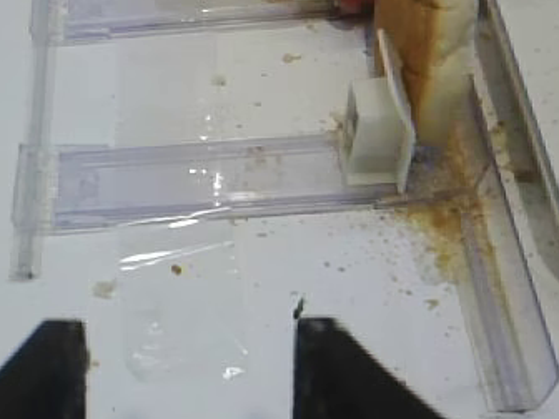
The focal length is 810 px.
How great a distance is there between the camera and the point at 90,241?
0.312 metres

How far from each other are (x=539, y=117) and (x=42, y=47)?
0.714ft

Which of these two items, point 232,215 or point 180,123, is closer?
point 232,215

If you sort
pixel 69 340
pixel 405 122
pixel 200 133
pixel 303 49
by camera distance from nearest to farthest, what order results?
1. pixel 69 340
2. pixel 405 122
3. pixel 200 133
4. pixel 303 49

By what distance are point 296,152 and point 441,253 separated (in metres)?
0.070

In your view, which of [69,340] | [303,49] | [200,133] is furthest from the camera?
[303,49]

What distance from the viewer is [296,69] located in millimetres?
361

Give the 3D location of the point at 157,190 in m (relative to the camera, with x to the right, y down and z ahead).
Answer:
(-0.049, -0.008, 0.325)

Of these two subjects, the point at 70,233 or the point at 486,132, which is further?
the point at 486,132

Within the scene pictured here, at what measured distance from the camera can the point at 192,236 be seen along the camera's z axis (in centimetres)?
31.4

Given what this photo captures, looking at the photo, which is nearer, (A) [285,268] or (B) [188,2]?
(A) [285,268]

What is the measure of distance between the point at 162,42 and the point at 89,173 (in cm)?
7.7

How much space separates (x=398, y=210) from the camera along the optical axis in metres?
0.323

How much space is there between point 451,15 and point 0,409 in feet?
0.729

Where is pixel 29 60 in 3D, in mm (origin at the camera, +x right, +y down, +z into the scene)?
(-114, -68, 361)

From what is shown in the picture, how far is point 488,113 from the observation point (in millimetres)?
348

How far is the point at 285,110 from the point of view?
34.8 centimetres

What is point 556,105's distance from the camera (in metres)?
0.349

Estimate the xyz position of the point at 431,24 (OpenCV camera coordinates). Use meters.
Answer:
(0.050, -0.062, 0.278)

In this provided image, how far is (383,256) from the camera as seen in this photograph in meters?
0.312

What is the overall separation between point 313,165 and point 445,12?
3.38 inches

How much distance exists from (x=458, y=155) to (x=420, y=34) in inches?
2.58

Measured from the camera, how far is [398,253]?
1.029ft
